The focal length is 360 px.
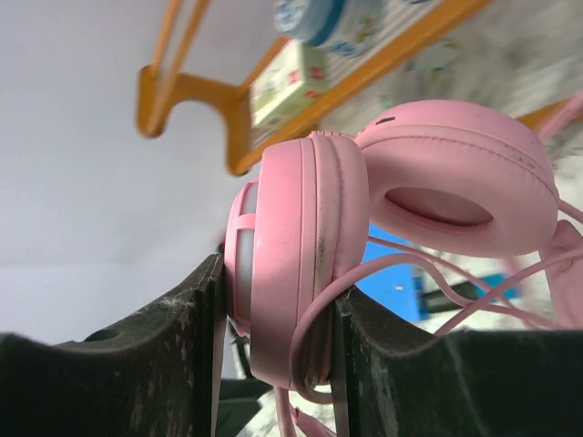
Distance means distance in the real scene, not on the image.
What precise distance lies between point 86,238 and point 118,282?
0.16 m

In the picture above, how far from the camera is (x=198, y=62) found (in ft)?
1.80

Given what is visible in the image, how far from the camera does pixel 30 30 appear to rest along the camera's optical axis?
495mm

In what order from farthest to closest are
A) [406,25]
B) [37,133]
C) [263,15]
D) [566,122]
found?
[37,133] > [263,15] > [566,122] > [406,25]

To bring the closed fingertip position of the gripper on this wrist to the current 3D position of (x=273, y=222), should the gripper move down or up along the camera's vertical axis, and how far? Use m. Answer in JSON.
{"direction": "up", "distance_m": 0.019}

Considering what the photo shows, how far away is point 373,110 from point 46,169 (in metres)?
0.64

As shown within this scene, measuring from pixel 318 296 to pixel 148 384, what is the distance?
6.4cm

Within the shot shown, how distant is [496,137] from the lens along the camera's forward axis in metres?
0.12

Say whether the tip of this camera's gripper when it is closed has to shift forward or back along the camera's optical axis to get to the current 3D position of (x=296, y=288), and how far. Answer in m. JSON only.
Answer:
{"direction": "back", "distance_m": 0.039}

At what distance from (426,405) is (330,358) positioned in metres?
0.06

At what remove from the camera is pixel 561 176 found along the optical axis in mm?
308

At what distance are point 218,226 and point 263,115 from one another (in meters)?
0.65

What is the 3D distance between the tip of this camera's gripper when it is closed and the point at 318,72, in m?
0.26

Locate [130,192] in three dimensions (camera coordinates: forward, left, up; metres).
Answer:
(0.817, 0.376, 0.066)

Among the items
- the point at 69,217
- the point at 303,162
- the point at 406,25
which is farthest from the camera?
the point at 69,217

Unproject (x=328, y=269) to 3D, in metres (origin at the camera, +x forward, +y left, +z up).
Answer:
(0.109, -0.010, -0.015)

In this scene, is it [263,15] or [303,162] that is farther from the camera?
[263,15]

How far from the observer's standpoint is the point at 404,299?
1.412 ft

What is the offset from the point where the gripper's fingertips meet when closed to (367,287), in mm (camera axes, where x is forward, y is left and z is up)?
(349, -108, -73)

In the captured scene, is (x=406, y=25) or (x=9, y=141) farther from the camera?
(x=9, y=141)

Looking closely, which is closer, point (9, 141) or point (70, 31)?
point (70, 31)

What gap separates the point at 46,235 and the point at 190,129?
482mm

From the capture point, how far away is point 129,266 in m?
1.05

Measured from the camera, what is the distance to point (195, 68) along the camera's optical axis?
55.2cm

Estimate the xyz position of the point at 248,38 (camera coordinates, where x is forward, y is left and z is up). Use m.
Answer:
(0.523, 0.068, 0.269)

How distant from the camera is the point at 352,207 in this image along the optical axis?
0.364ft

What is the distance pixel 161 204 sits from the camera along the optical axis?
879mm
